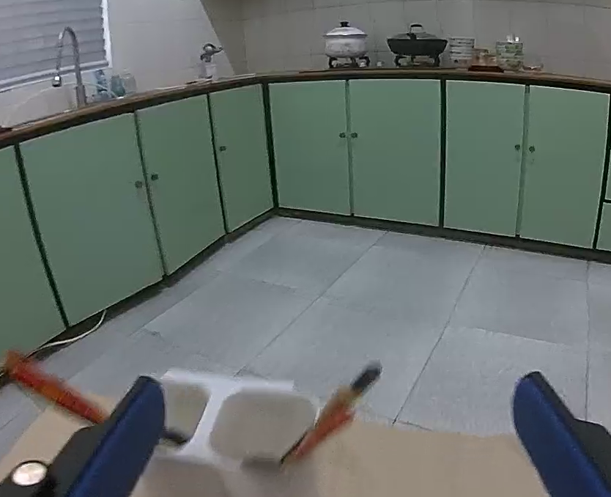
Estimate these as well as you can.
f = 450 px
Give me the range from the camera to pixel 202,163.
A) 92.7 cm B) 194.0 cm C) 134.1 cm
B) 194.0 cm
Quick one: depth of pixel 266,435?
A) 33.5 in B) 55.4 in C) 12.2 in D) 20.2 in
C) 12.2 in
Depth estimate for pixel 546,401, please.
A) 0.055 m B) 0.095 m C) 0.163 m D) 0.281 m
B) 0.095 m
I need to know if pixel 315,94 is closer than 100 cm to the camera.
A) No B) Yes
A) No
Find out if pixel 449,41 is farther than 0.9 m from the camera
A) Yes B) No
A) Yes
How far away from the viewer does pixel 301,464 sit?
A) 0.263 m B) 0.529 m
A) 0.263 m
